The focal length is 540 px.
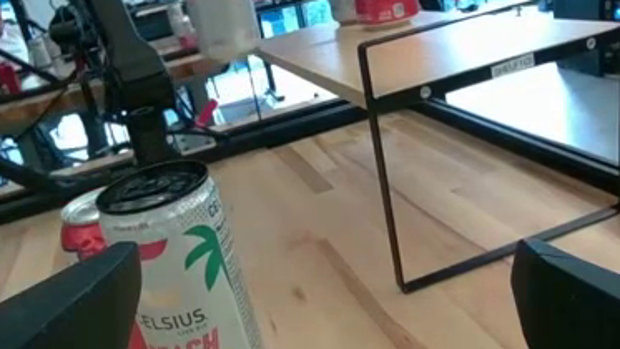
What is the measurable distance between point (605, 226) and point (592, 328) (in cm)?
38.6

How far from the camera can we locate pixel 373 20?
57.2 cm

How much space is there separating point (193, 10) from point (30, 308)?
0.503m

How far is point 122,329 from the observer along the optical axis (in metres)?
0.093

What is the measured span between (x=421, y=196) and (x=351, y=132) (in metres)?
0.242

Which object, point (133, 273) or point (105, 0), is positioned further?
point (105, 0)

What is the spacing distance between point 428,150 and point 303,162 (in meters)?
0.154

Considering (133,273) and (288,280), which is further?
(288,280)

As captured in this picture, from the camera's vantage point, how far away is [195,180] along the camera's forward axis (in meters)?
0.241

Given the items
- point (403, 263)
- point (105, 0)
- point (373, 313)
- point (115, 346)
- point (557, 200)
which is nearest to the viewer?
point (115, 346)

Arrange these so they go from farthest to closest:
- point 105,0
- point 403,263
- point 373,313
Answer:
point 105,0
point 403,263
point 373,313

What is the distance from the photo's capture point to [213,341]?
0.255m

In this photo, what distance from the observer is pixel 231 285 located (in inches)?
10.08

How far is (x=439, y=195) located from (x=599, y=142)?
2.046 meters

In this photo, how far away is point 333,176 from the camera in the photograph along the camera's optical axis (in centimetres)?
61.9

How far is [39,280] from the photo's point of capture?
527 millimetres

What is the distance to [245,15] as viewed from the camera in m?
0.545

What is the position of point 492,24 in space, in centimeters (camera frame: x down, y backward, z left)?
(-12.6, -45.8, -15.2)

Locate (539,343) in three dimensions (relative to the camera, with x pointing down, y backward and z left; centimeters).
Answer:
(3.0, -9.6, -4.0)

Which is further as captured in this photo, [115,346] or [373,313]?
[373,313]

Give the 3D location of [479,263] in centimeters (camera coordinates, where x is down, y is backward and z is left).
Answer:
(6.7, -40.8, -12.6)

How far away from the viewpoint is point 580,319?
8.6 cm

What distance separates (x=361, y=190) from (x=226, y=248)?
1.084 ft
